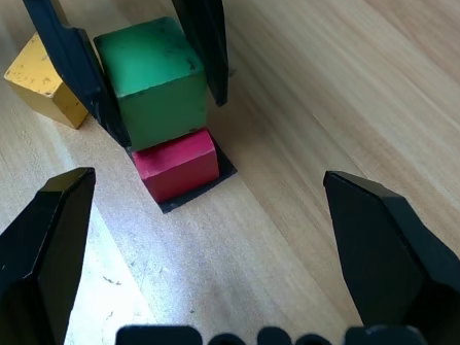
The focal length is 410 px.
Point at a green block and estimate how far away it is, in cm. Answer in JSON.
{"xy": [150, 77], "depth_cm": 17.6}
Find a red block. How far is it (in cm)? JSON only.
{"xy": [178, 162], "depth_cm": 20.3}
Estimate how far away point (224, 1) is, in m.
0.291
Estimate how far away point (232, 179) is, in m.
0.237
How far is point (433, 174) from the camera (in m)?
0.215
